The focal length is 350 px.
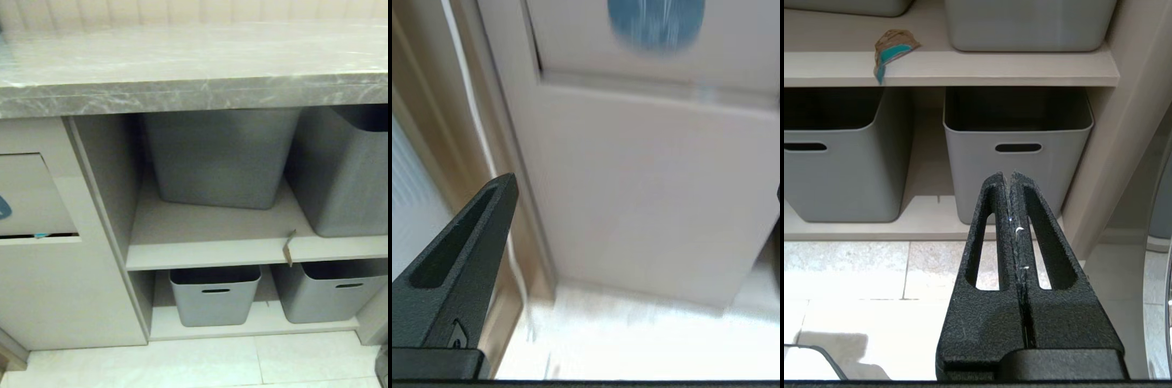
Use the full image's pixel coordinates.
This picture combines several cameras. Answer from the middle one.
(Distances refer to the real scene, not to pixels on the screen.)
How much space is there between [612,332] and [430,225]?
471mm

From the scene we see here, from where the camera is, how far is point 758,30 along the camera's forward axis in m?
0.344

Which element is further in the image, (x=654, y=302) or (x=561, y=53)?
(x=654, y=302)

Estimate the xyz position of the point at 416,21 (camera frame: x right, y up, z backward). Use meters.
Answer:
(-0.173, 0.178, -0.380)

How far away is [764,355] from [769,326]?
66 mm

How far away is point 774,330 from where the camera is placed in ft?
2.447

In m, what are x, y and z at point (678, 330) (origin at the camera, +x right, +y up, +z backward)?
(0.209, -0.307, -0.774)

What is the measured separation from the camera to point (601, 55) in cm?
41.6

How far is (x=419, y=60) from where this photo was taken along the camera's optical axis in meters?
0.415

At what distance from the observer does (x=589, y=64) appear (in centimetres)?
43.0

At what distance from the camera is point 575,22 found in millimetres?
392

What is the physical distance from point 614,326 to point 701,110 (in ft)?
1.841

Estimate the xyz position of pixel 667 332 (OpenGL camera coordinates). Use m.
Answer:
(0.183, -0.310, -0.776)

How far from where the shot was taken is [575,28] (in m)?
0.399

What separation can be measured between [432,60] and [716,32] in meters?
0.313

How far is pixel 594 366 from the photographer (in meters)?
0.751

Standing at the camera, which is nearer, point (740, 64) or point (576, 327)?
point (740, 64)

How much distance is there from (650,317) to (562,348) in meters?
0.209

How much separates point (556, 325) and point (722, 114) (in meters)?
0.616

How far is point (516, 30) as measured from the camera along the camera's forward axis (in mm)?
408

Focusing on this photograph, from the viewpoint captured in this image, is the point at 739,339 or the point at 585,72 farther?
the point at 739,339
